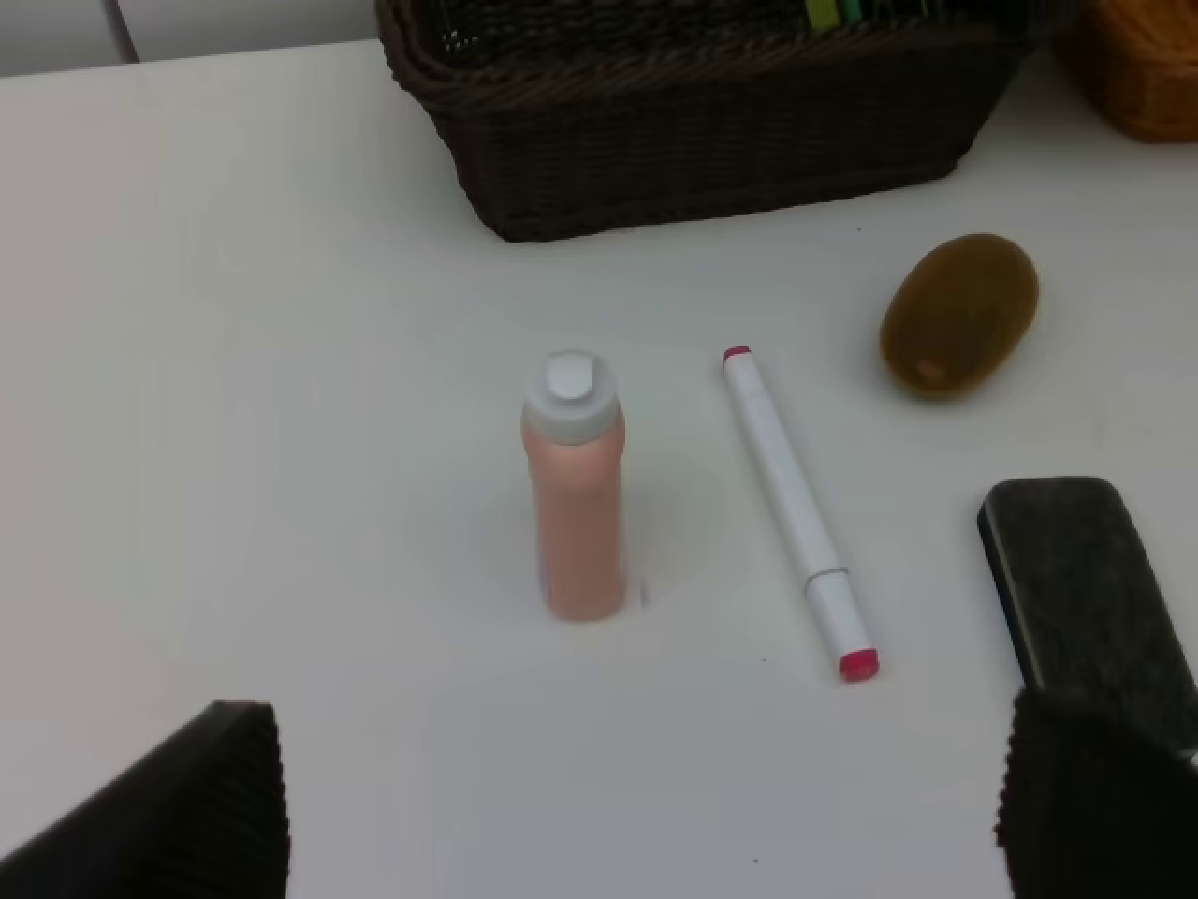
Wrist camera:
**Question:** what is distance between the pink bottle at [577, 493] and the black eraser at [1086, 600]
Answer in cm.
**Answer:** Roughly 19.2 cm in a straight line.

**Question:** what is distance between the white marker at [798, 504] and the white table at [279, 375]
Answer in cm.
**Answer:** Roughly 23.5 cm in a straight line.

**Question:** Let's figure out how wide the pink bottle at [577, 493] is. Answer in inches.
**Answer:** Somewhere near 1.1 in.

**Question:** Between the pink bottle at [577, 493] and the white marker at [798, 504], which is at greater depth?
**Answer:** the white marker

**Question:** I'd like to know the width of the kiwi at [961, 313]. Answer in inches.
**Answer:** It's about 2.1 in across.

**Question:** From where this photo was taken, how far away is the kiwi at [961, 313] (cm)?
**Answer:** I'd say 46.2 cm.

